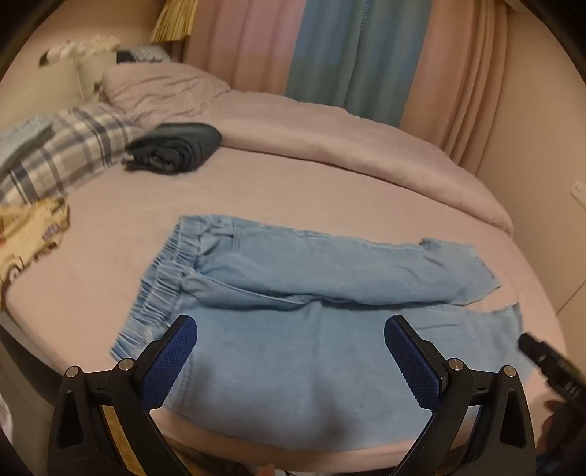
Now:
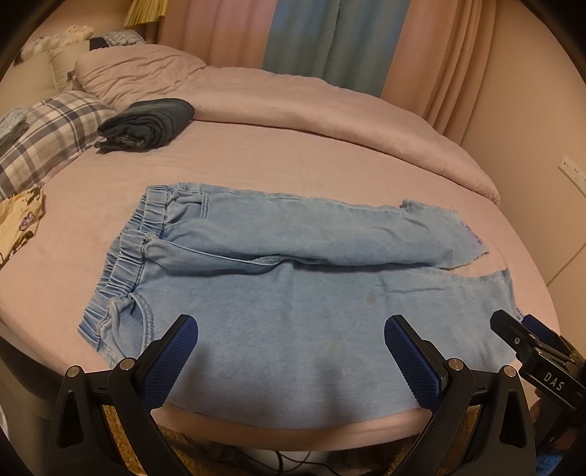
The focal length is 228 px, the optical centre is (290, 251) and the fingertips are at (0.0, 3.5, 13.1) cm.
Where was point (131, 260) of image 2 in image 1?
[167, 290]
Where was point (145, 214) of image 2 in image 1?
[179, 244]
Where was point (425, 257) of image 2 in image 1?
[442, 295]
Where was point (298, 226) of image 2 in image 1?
[327, 265]
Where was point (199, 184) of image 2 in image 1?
[231, 217]
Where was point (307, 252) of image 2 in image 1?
[336, 292]
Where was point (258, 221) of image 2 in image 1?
[288, 258]
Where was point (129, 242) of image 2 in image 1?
[166, 273]
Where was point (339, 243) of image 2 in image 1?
[365, 283]
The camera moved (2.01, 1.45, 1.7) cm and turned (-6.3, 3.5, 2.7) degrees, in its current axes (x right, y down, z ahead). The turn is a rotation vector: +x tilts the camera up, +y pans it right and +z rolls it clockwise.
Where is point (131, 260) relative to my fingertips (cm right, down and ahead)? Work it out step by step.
Same point in image 1: (167, 290)
Lens distortion: too large to triangulate
Estimated depth ≈ 18.1 cm
Right of the camera ≈ -15.3 cm
Down from the camera ≈ 0.9 cm
Offset = (right, down, depth) − fingertips = (-15.3, 0.9, 18.1) − (0.0, 3.5, 13.1) = (-15.3, -2.6, 5.0) cm
Is that point where the fingertips would close? no
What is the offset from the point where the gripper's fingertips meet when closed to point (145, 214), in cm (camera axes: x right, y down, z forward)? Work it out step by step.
Same point in image 1: (179, 244)
Lens distortion: too large to triangulate
Estimated depth ≈ 23.2 cm
Right of the camera ≈ -17.4 cm
Down from the camera ≈ -4.5 cm
Offset = (right, down, depth) − fingertips = (-17.4, -4.5, 23.2) − (0.0, 3.5, 13.1) = (-17.4, -8.0, 10.1) cm
Is that point where the fingertips would close? no
